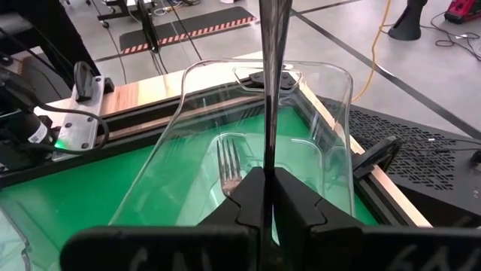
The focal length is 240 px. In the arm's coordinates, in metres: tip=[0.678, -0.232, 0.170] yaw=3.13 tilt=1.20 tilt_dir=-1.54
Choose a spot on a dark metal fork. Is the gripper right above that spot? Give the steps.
Dark metal fork: pixel (228, 155)
Spot straight below the gripper: (265, 177)
Offset right in the picture ≈ -0.044 m
Offset up in the picture ≈ 0.160 m
Picture right, in the arm's axes = (cos(yaw), sin(yaw)) = (cos(3.13), sin(3.13)) = (-1.000, 0.012)
Picture up, in the arm's axes = (-sin(yaw), cos(yaw)) = (-0.012, -1.000)
Move = offset right × picture right + offset up × picture up = -0.044 × (-1.000, 0.012) + 0.160 × (-0.012, -1.000) = (0.042, -0.161) m
Target = tip + move = (0.678, -0.232) + (0.042, -0.161) = (0.720, -0.393) m
Length of the move = √(0.042² + (-0.161)²) = 0.166 m
Lined up (within 0.02 m)? 0.166 ≥ 0.02, so no
